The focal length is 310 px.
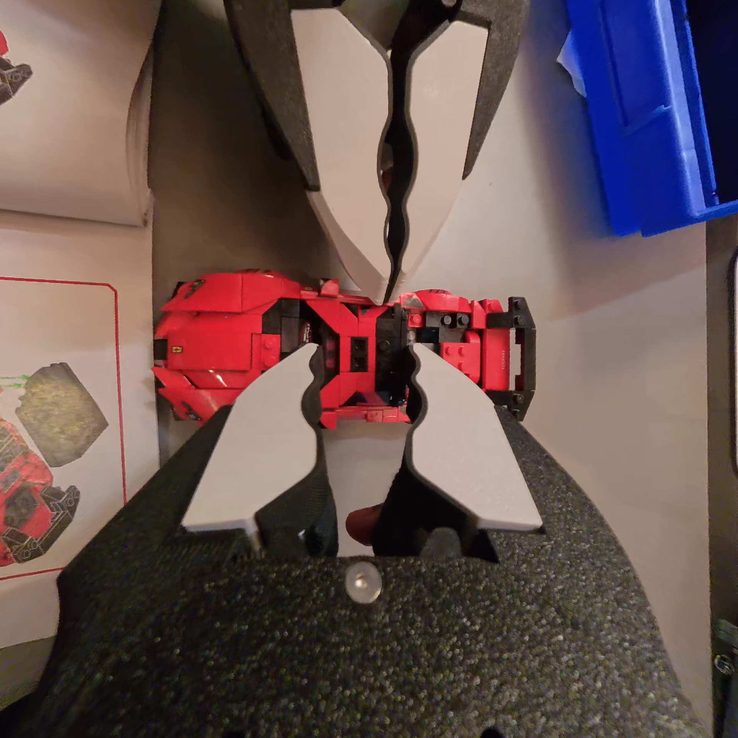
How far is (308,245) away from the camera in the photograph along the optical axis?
0.166 meters

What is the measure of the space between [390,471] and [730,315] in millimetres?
354

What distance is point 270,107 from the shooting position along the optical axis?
0.087m

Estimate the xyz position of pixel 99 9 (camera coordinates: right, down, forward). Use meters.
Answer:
(-0.110, -0.146, 0.126)

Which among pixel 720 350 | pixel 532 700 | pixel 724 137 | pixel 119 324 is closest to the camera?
pixel 532 700

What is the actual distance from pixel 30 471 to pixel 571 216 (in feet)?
1.114

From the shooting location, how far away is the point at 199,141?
148mm

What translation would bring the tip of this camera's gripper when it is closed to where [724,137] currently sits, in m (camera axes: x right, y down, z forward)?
(0.286, -0.176, 0.103)

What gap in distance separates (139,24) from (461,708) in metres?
0.234

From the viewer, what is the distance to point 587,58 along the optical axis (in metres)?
0.203

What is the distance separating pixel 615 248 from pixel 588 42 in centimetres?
13.2

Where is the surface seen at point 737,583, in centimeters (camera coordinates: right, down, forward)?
(35.3, 20.6, 29.7)

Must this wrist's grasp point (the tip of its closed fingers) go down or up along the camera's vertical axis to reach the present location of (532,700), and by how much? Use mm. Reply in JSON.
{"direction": "down", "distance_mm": 51}

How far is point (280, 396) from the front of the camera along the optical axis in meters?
0.096

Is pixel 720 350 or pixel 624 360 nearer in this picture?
pixel 624 360

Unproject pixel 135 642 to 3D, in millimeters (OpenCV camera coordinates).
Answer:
(-33, 38, 43)

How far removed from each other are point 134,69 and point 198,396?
0.131 meters

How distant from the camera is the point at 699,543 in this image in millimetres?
278

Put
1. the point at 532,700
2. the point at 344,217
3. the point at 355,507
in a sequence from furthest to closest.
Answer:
the point at 355,507, the point at 344,217, the point at 532,700

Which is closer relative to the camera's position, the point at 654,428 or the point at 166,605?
the point at 166,605

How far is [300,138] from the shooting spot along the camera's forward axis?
0.093 metres

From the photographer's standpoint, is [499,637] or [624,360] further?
[624,360]

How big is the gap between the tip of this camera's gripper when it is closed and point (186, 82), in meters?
0.152

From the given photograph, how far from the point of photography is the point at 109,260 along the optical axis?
0.443 ft

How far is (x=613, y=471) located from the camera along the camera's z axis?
0.243m

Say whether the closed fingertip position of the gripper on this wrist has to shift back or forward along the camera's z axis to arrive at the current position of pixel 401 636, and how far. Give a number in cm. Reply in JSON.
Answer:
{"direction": "back", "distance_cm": 10.0}

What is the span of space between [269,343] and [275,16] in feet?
0.322
